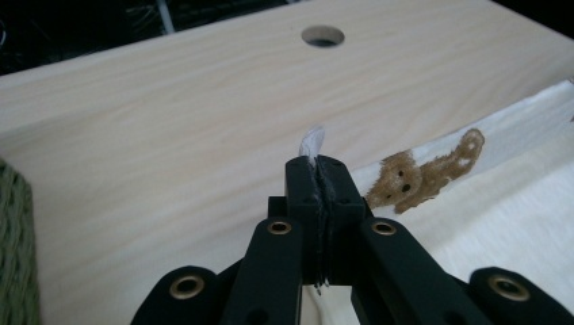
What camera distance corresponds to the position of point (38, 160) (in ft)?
0.74

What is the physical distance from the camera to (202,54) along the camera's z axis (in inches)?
12.25

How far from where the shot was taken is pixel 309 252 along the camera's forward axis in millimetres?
82

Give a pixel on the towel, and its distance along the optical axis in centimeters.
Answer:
[500, 203], 20.7 centimeters

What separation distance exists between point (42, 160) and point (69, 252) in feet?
0.29

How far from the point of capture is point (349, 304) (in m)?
0.17

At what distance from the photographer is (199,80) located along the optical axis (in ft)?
0.94

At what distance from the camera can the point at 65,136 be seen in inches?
9.46

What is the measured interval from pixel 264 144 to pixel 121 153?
11.3cm

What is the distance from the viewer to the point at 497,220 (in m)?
0.20

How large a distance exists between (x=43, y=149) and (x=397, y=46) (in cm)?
35.0

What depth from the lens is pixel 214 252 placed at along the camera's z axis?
0.18 m

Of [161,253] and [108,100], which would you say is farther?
[108,100]

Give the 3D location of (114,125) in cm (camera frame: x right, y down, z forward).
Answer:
(-14.7, -3.2, 24.8)

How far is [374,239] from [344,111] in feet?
0.68

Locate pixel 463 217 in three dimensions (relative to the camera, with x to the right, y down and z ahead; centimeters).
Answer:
(12.1, 3.7, 20.0)

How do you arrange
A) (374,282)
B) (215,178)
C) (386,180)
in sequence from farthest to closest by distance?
(215,178) > (386,180) > (374,282)

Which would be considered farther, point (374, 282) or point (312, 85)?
point (312, 85)
